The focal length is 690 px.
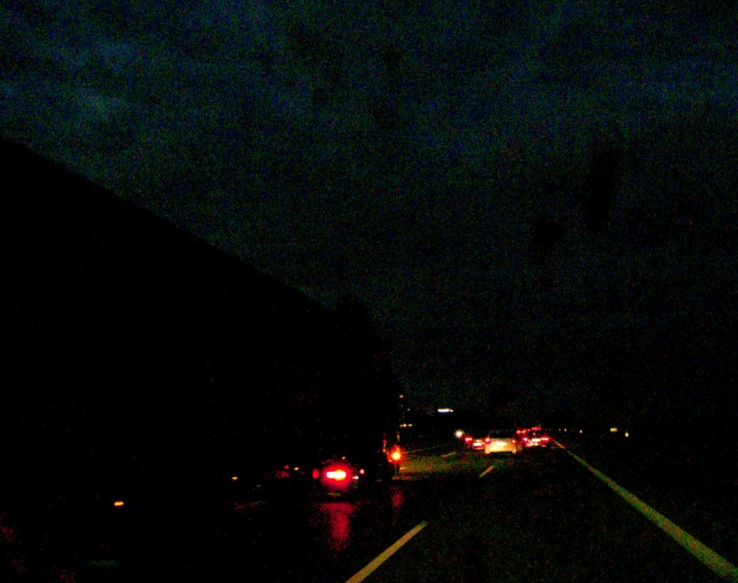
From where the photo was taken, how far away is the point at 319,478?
46.4ft

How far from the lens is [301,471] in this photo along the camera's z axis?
46.7 ft

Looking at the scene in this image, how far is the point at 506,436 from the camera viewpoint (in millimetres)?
33665

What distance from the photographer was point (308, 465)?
1451 centimetres

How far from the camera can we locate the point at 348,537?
9.65 metres

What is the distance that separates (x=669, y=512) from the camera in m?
10.6
